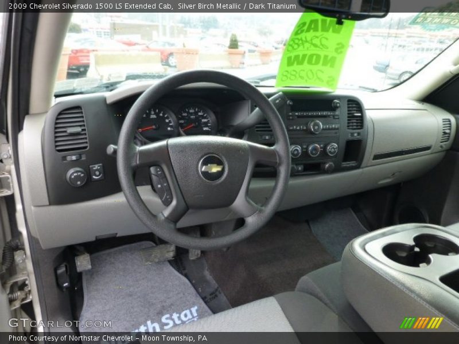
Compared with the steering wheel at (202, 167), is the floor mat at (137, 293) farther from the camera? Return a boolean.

True

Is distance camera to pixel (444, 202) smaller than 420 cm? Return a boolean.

True

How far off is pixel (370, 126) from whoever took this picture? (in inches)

58.6 in.

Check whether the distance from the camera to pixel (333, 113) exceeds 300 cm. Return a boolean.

False

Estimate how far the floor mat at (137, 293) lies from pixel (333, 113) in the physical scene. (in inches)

30.8 in.

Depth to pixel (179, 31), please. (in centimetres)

125.2 cm.

